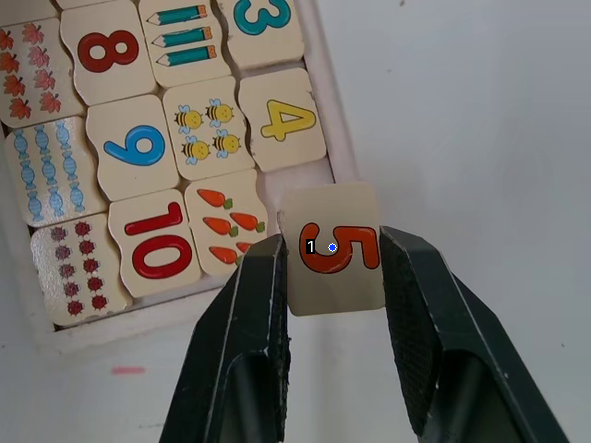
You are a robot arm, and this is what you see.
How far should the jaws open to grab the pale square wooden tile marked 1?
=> 2.4 cm
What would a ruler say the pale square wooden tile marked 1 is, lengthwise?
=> 3.5 cm
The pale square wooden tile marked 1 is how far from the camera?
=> 9.5 cm
